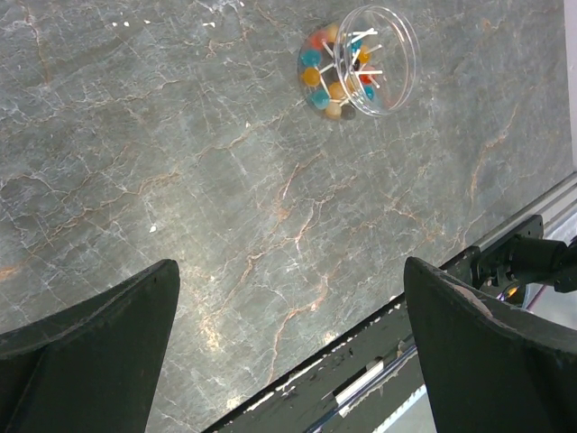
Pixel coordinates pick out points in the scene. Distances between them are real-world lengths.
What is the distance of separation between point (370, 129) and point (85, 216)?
26.2 cm

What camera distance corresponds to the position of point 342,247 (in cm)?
36.7

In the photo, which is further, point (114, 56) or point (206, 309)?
point (206, 309)

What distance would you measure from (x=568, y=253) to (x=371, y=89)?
1.097 ft

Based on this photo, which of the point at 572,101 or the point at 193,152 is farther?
the point at 572,101

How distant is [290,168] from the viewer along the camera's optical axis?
0.33 meters

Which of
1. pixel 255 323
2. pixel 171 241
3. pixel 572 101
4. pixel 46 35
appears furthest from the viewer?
pixel 572 101

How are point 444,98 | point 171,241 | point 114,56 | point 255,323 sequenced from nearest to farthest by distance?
1. point 114,56
2. point 171,241
3. point 255,323
4. point 444,98

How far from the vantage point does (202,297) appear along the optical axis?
289 mm

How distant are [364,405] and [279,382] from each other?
0.12m

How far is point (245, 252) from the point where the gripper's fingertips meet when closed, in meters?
0.16

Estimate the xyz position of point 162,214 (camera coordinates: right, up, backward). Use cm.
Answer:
(-8.6, 0.2, -26.8)

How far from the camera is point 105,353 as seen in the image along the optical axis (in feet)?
0.30

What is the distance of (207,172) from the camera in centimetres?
28.5

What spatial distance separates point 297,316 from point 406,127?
0.741 ft

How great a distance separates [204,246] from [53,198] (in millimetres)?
101

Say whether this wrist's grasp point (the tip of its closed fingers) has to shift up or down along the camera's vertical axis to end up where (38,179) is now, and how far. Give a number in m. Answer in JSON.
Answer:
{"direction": "up", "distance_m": 0.040}

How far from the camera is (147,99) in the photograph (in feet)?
0.84

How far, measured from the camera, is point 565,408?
60 millimetres

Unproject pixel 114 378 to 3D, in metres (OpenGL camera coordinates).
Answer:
(-0.043, -0.040, -0.095)

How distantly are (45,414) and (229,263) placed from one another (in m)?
0.23

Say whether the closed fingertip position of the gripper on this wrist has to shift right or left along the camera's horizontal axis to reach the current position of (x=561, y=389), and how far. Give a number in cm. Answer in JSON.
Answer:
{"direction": "right", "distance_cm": 4.3}

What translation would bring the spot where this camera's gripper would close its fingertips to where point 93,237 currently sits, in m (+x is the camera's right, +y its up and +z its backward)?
(-0.122, 0.006, -0.095)

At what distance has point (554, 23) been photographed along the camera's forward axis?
603mm

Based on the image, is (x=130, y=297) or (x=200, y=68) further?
(x=200, y=68)

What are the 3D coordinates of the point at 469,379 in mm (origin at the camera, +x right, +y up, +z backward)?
(44, -39, -92)

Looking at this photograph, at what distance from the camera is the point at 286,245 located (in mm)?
330
